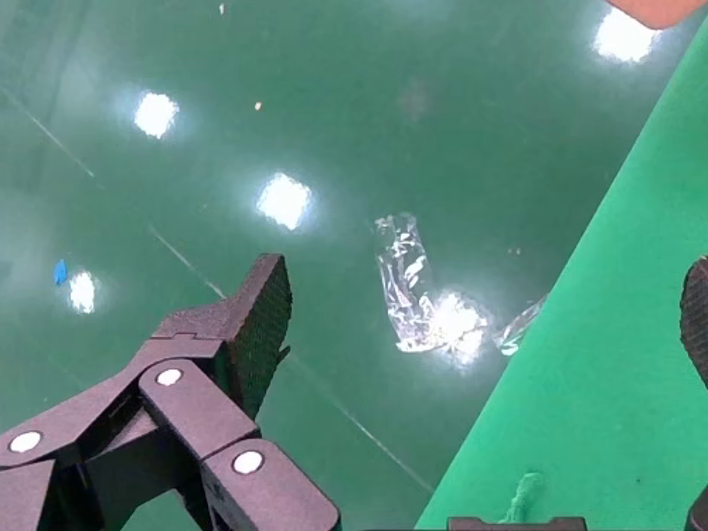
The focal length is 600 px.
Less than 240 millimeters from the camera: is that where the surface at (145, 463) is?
yep
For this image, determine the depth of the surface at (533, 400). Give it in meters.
0.286
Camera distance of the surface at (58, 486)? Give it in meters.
0.094
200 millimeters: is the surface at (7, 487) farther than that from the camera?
nope
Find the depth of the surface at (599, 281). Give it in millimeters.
270
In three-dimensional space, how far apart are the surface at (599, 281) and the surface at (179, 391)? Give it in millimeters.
219
